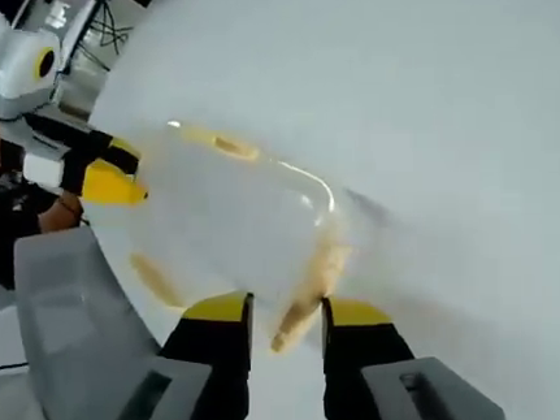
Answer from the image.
Measured from the camera, pixel (307, 377) is 7 in away.
The photo places pixel (351, 22) at a depth of 8 in.
Measured from the camera, pixel (90, 269) is 15 in away.
